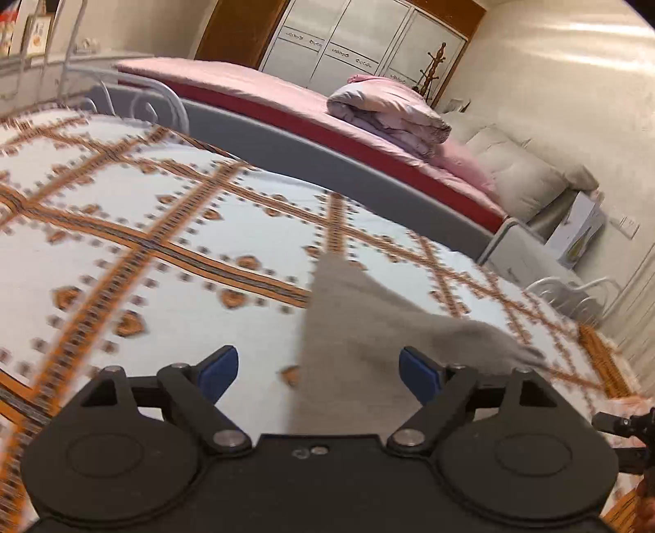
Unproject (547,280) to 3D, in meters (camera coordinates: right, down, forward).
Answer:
(0.709, 0.008, 0.758)

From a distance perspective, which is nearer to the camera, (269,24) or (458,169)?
(458,169)

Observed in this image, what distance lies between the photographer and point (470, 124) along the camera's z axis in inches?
75.97

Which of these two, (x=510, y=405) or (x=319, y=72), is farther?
(x=319, y=72)

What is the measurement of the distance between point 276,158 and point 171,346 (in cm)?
95.1

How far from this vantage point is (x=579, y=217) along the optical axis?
980 millimetres

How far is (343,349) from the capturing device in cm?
26.8

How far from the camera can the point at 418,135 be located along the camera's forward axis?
117.9cm

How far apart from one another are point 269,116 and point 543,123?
70.12 inches

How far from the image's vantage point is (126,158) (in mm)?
385

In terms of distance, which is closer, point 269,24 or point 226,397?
point 226,397

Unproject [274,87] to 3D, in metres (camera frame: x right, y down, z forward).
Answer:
(-0.234, -0.948, 1.297)

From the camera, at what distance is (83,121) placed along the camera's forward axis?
42.0cm

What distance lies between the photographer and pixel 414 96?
130.8cm

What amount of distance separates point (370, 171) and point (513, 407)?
1098 mm

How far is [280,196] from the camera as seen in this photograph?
0.488 metres

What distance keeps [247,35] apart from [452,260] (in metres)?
4.015

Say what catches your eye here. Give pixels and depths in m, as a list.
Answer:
- patterned bedspread (123, 213): 0.289 m
